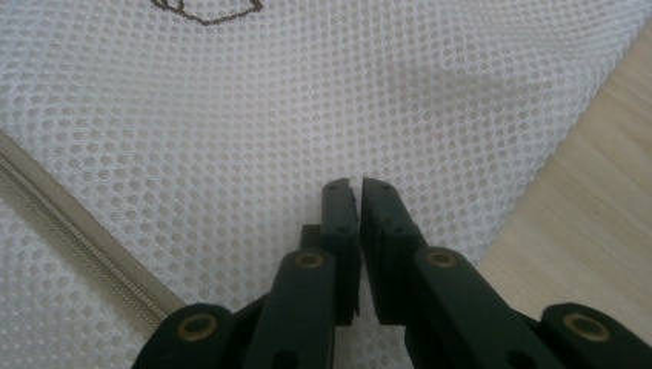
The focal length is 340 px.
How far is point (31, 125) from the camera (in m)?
0.098
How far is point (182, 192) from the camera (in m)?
0.099
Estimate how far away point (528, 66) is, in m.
0.102
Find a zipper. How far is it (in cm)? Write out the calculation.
Pixel: (145, 295)
Opposite edges: (66, 245), (92, 217)
Span in the image = sqrt((92 - 66)**2 + (245 - 217)**2) = 38 px
Physical span ~ 1.0 cm
Distance = focal length * physical span / span in the image = 340 * 1.0 / 38 = 8.9 cm
